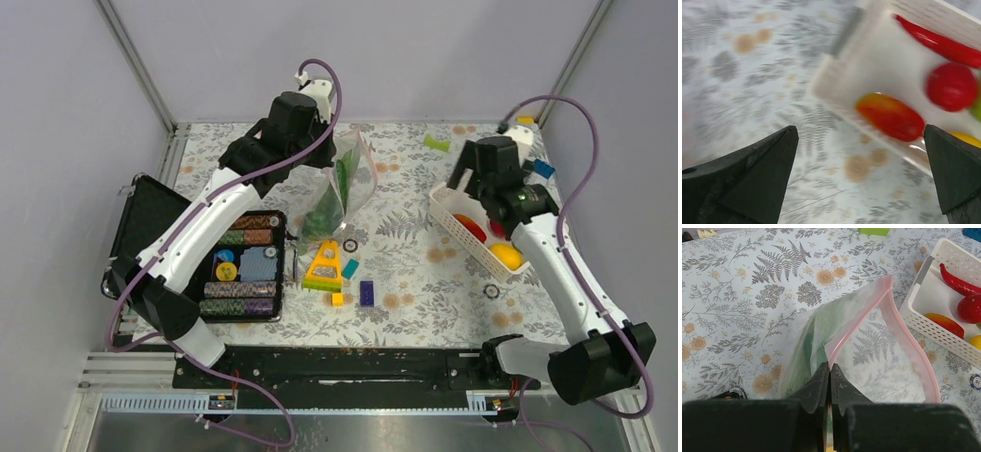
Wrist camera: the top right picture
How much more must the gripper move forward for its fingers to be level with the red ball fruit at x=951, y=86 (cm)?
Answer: 13.2 cm
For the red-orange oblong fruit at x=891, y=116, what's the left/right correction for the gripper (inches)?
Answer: 1.8 in to the right
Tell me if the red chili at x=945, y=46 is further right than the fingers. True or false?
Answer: true
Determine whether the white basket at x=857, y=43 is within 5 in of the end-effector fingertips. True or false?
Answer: false
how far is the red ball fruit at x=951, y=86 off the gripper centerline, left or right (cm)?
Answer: 12.4 cm to the right
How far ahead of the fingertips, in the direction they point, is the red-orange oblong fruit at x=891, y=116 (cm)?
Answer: 11.7 cm
